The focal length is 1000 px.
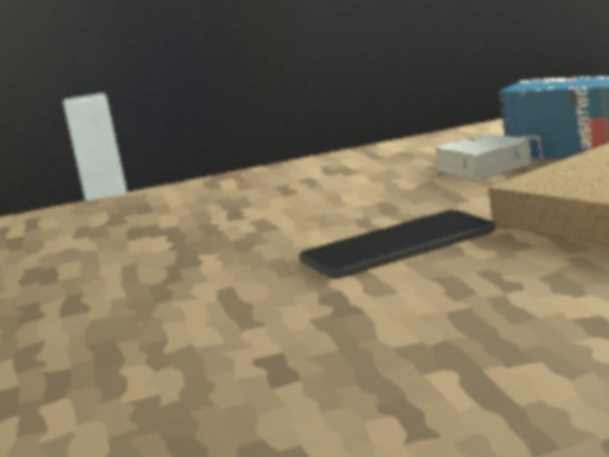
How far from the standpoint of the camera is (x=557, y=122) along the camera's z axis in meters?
1.035

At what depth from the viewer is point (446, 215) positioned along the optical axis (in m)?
0.876

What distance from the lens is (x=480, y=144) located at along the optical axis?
1.046 m

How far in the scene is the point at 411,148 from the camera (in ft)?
3.992

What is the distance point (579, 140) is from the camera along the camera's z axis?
40.44 inches

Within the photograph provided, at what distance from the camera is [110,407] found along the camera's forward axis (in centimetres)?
62.8

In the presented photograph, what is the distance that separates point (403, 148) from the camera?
122.4 centimetres

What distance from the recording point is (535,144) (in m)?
1.058
